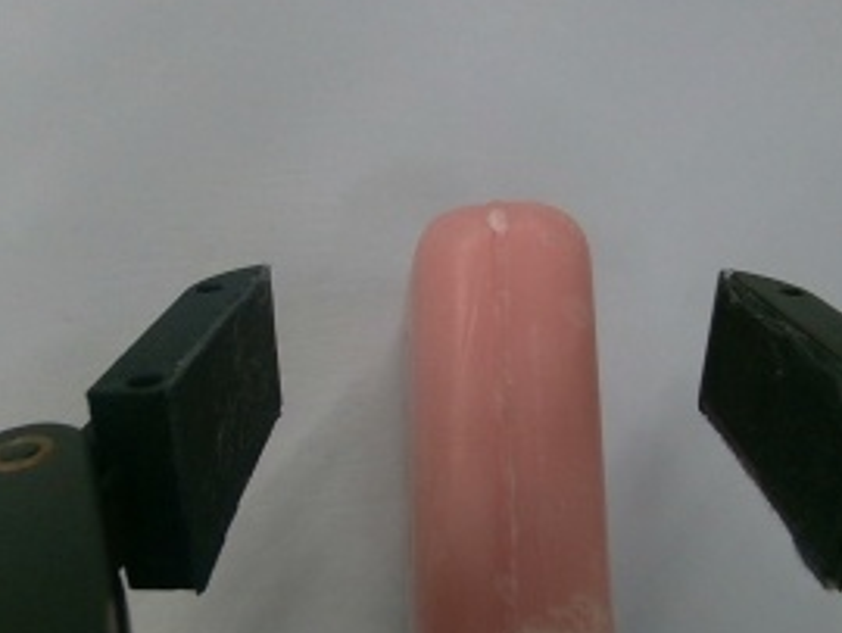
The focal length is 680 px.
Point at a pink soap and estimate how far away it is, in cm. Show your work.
Pixel: (509, 556)
Opposite edges: (412, 459), (599, 448)
Size in pixels = sqrt((599 - 412)**2 + (459 - 448)**2) = 187 px
Actual size ~ 2.9 cm
Distance = focal length * actual size / size in pixels = 680 * 2.9 / 187 = 10.5 cm
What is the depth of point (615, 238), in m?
0.166
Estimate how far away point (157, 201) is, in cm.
15.7
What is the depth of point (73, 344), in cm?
14.9
